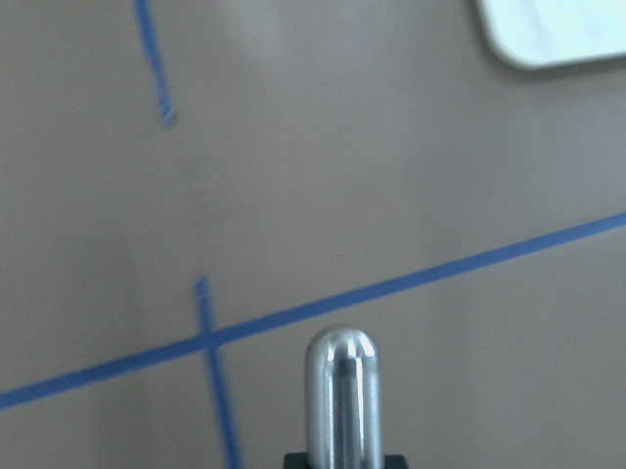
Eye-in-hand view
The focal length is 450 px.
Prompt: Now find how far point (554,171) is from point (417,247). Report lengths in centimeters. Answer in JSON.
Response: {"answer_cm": 12.4}

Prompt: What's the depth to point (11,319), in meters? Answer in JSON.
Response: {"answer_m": 0.270}

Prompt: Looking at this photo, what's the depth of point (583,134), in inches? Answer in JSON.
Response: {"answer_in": 13.6}

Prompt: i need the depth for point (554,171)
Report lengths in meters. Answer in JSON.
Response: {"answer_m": 0.338}

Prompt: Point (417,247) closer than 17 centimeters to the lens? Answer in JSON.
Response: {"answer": false}

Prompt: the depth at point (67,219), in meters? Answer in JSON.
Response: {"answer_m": 0.284}

